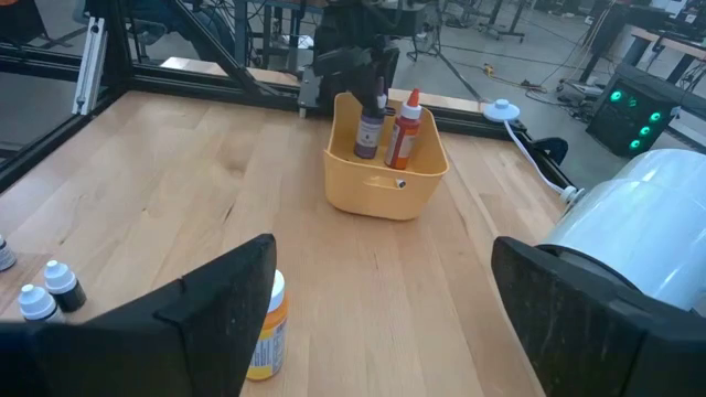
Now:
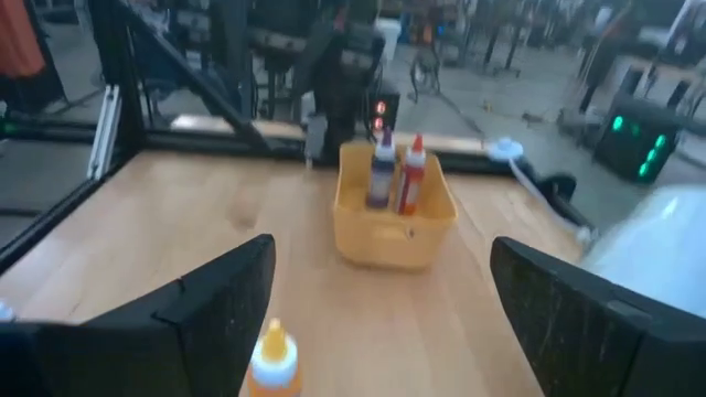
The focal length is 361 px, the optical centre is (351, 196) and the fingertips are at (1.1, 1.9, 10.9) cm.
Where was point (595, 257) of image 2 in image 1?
[576, 215]
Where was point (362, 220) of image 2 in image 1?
[353, 171]
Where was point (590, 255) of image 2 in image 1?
[572, 212]
